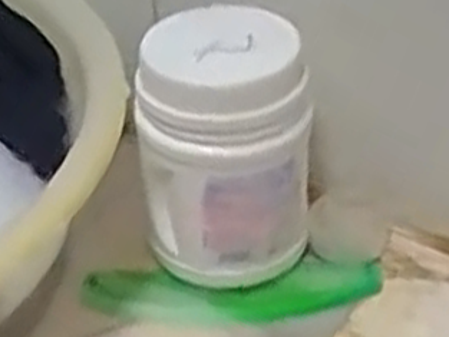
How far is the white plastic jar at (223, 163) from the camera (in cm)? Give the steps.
Endpoints: (223, 4), (223, 288)
Real span ≈ 18.5 cm
Span in pixels = 288 - 4 = 284 px
Focal length ≈ 1080 px
Distance = focal length · real span / span in pixels = 1080 · 18.5 / 284 = 70.4 cm
